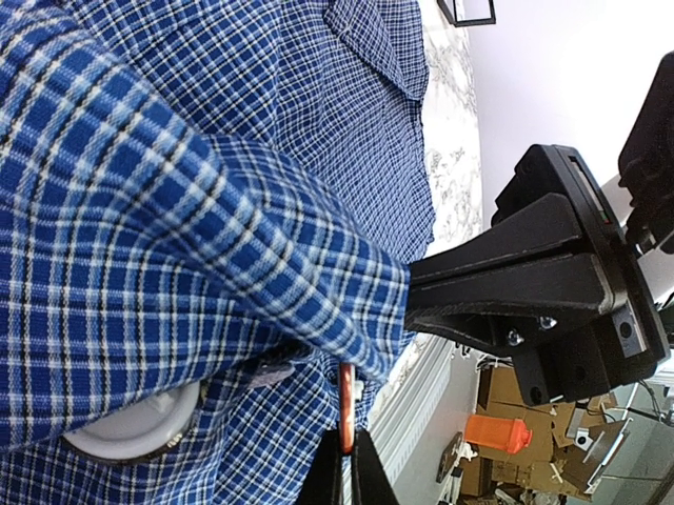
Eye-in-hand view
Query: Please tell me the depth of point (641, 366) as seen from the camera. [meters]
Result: about 0.090 m
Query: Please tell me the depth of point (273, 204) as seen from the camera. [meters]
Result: about 0.067 m
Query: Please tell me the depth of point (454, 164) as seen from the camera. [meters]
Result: about 0.472 m
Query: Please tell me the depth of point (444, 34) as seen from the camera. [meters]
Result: about 0.430 m
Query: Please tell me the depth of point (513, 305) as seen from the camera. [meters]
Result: about 0.098 m
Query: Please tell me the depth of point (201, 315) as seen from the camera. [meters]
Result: about 0.069 m
